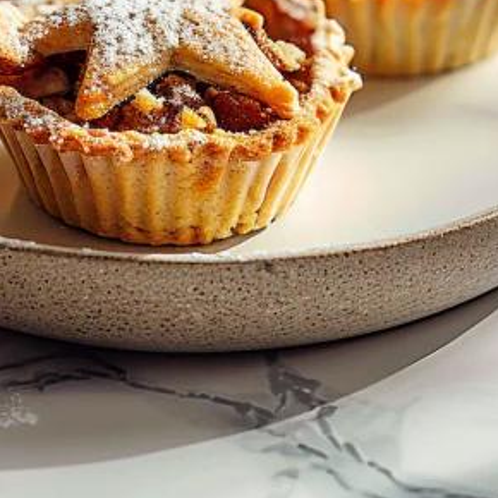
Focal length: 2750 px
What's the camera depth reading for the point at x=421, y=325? 50.2 centimetres
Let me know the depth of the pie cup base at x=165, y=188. 49.6 centimetres
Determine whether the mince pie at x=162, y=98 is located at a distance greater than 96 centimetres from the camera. Nope
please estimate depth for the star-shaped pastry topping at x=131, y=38 50.4 centimetres
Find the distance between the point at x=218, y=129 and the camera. 50.2 centimetres
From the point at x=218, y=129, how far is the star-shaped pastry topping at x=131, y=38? 2.3 centimetres
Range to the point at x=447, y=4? 56.2 centimetres
